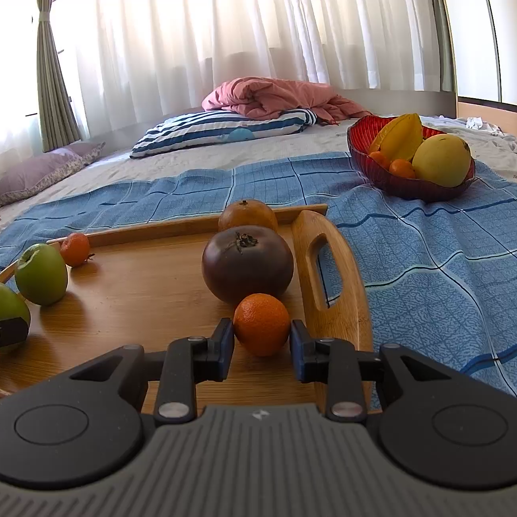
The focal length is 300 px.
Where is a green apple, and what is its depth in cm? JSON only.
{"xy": [41, 273], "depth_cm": 21.6}
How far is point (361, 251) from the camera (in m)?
0.254
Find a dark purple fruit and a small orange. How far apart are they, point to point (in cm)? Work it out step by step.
Dark purple fruit: at (244, 261), depth ≈ 19.2 cm
Small orange: at (261, 320), depth ≈ 13.4 cm
Offset across the image ≈ 2.8 cm
Depth offset = 19.2 − 13.4 = 5.8 cm
Straight-line distance = √(offset across the image² + depth offset²) = √(2.8² + 5.8²) = 6.4 cm
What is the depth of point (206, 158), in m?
0.797
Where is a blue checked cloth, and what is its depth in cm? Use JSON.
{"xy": [474, 280], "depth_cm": 19.2}
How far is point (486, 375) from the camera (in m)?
0.120
